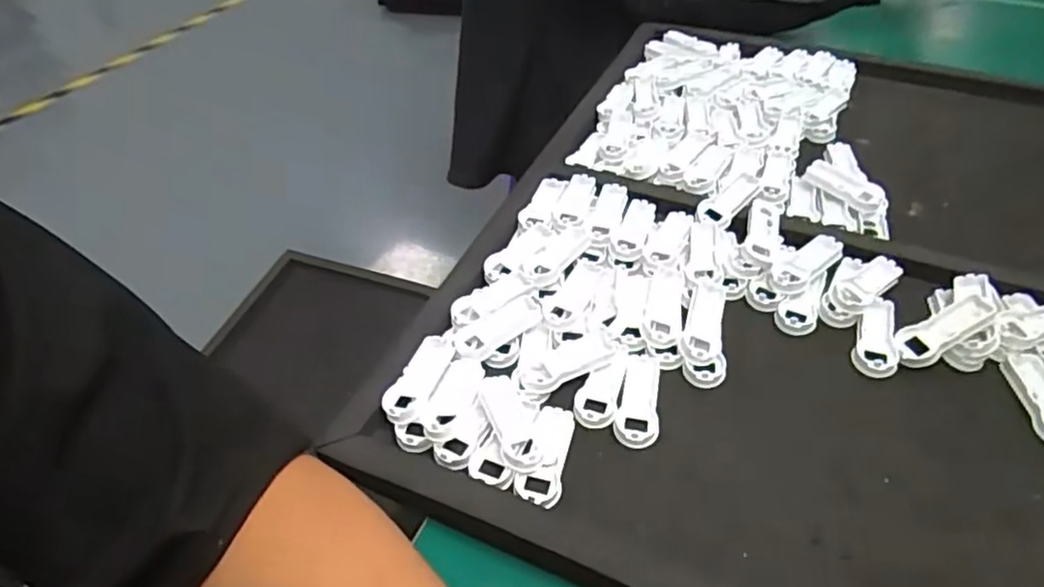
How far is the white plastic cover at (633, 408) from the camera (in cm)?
36.7
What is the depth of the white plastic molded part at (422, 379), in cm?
37.1
